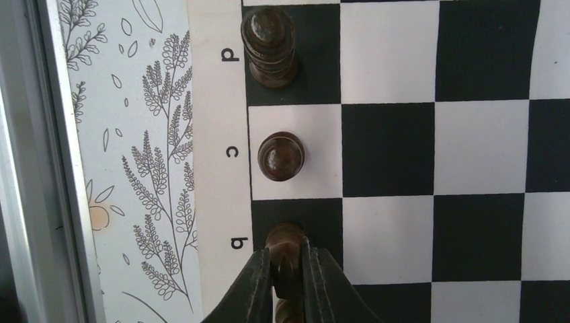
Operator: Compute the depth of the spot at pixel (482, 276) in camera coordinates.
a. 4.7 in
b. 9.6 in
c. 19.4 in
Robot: a
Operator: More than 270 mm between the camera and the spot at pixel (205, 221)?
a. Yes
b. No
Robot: b
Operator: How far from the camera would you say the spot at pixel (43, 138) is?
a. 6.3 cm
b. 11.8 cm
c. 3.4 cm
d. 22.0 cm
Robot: b
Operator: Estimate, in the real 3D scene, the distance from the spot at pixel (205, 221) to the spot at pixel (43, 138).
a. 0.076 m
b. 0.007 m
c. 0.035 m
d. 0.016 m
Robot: a
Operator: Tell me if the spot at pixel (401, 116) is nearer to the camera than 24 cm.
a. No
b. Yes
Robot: b
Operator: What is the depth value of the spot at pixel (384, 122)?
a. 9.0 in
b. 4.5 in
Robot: b
